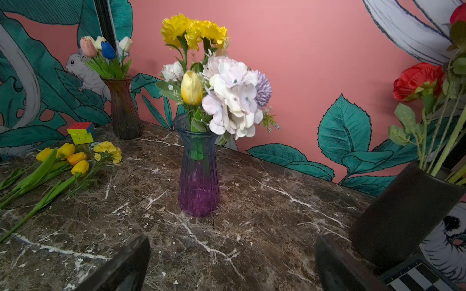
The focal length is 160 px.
camera range to the purple vase at pixel (198,186) = 355mm
lateral move to align with the purple vase at pixel (198,186) = left 73mm
